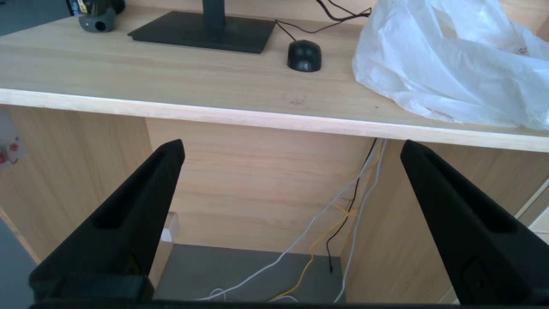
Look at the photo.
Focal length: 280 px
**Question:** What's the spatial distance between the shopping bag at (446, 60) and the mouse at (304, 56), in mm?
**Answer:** roughly 178 millimetres

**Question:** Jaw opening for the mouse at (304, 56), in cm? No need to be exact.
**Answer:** roughly 5 centimetres

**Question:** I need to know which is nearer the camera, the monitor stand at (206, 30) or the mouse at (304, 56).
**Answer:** the mouse

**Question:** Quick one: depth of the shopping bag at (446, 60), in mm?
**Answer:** roughly 285 millimetres

